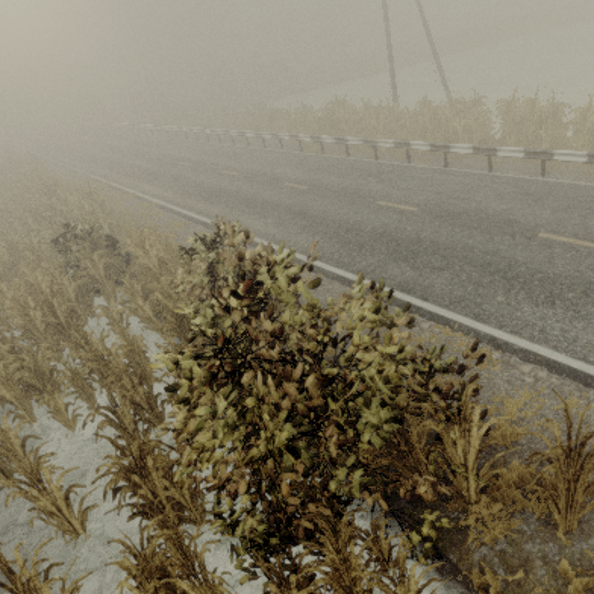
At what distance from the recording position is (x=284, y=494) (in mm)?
5027

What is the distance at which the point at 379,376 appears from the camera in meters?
4.62

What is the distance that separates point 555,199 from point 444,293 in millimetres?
5302

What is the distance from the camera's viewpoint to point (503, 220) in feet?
40.2

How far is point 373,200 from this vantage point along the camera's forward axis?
16.1 meters

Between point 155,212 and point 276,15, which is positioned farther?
point 276,15

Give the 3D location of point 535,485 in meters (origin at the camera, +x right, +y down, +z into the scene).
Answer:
(2.74, 2.16, 5.04)

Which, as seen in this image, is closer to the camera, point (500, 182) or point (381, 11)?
point (500, 182)

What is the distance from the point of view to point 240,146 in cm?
3103

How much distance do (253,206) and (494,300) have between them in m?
11.5

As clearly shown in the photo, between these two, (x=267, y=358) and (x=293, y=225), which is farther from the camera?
(x=293, y=225)

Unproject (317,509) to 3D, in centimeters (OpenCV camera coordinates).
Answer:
(24, 240, 519)

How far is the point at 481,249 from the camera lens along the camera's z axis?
442 inches

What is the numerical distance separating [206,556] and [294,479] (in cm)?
231

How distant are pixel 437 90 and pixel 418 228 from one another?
95.0 feet

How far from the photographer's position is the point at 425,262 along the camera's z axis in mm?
11442

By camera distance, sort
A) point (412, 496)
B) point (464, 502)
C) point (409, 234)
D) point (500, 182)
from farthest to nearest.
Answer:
point (500, 182) > point (409, 234) > point (412, 496) > point (464, 502)

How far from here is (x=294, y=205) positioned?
17.8 metres

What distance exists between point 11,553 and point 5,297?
865cm

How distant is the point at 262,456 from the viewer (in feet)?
16.0

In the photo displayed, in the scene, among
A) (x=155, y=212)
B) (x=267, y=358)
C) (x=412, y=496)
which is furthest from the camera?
(x=155, y=212)
